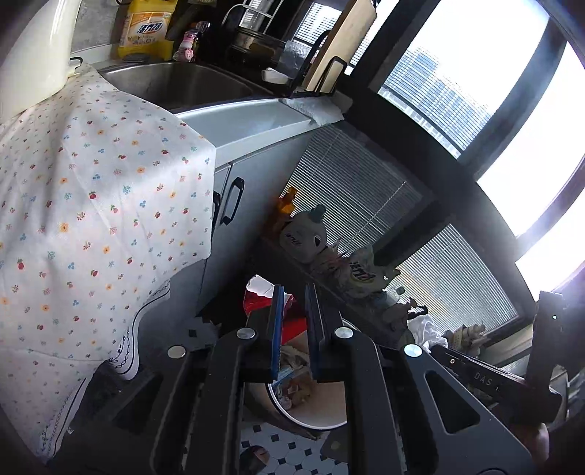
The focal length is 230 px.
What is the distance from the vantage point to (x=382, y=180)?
0.693m

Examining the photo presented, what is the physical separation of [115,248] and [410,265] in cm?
90.3

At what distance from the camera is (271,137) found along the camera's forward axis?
0.339 m

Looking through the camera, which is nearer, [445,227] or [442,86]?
[442,86]

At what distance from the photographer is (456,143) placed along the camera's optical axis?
1.710 feet

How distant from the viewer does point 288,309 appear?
0.119 metres

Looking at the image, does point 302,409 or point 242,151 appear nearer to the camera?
point 242,151

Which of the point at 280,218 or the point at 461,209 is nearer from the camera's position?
the point at 461,209

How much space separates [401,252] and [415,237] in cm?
8.8

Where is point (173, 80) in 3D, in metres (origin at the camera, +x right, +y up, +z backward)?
(-0.318, 0.413, -0.437)

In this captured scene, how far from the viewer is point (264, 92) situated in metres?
0.435

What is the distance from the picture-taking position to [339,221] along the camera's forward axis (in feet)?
2.810

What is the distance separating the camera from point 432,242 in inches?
27.69

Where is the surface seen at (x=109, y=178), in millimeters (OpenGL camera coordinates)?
(-159, 48, -143)

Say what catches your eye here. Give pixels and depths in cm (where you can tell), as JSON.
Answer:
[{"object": "bin", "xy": [311, 424]}, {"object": "red wrapper", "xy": [261, 298]}, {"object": "flowered cloth", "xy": [91, 219]}, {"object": "tissue", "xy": [426, 329]}, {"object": "sink", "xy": [176, 84], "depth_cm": 44.8}]

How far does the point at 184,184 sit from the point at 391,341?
3.396 feet

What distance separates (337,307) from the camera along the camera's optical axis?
92.4 centimetres

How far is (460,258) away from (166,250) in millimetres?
897
